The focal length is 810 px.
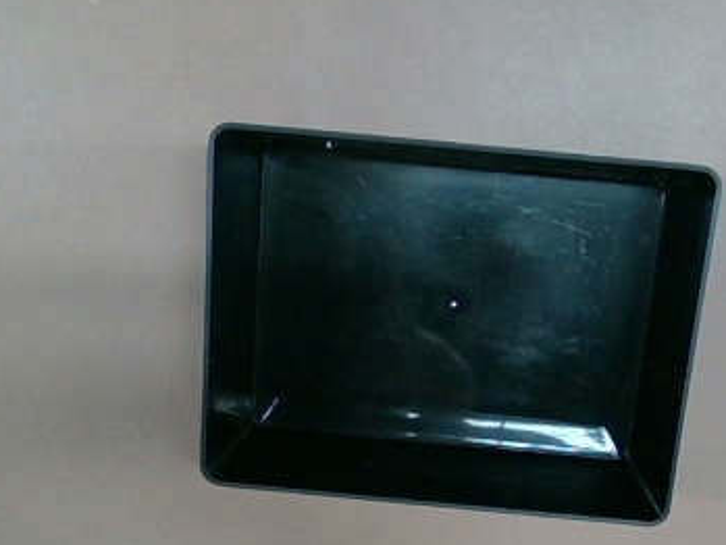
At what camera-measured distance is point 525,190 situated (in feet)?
1.98

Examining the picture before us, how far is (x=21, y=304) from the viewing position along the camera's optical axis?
2.205ft

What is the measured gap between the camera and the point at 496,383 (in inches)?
24.62

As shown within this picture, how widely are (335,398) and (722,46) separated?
1.289ft

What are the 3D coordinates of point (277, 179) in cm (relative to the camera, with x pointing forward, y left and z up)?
(62.8, 6.3, 6.9)

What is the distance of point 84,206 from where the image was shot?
0.66m

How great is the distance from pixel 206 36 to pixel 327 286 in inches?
8.04

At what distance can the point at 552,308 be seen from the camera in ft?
2.01

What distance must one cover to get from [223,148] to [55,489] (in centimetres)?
34.3

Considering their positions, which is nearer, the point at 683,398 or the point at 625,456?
the point at 683,398

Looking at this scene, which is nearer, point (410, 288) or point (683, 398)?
point (683, 398)

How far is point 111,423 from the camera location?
675mm

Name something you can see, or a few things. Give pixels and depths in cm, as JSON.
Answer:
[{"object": "black box", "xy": [689, 335], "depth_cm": 51.6}]

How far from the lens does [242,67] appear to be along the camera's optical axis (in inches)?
24.58

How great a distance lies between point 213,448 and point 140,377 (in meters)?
0.13

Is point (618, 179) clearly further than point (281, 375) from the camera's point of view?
No

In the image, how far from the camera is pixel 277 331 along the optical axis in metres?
0.65

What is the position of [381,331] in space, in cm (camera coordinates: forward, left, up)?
(63.3, -1.6, -4.7)
